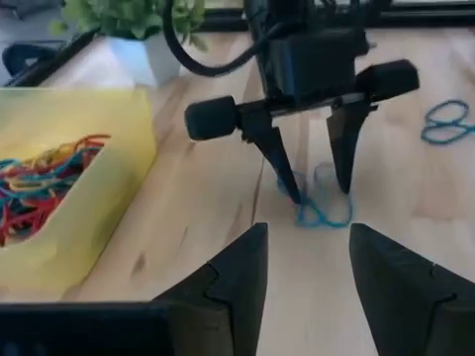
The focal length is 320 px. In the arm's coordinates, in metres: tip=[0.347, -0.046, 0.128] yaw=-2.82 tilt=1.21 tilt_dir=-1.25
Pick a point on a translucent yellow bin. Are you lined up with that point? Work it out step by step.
Translucent yellow bin: pixel (17, 122)
Going straight down, the gripper lands: below the image
Offset right in the image ~ -0.302 m
Offset up in the image ~ 0.239 m
Image right, in the arm's axes = (cos(yaw), sin(yaw)) = (cos(-2.82), sin(-2.82)) = (-0.949, -0.316)
Image up, in the arm's axes = (-sin(yaw), cos(yaw)) = (0.316, -0.949)
Move = offset right * image right + offset up * image up = -0.302 * (-0.949, -0.316) + 0.239 * (0.316, -0.949) = (0.362, -0.131) m
Target = tip + move = (0.347, -0.046) + (0.362, -0.131) = (0.709, -0.177) m
Length of the move = sqrt(0.362**2 + (-0.131)**2) = 0.385 m
Lined up (within 0.02 m)? 0.385 >= 0.02, so no
